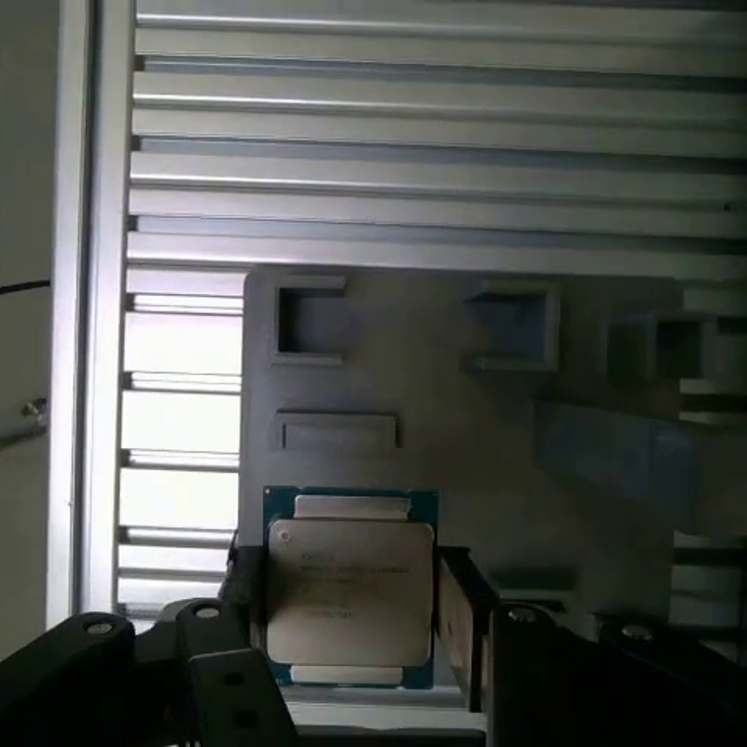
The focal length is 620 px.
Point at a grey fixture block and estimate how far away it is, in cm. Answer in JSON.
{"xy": [713, 478], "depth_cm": 16.6}
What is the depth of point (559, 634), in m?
0.110
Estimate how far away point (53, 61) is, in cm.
112.3
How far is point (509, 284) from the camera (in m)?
0.265
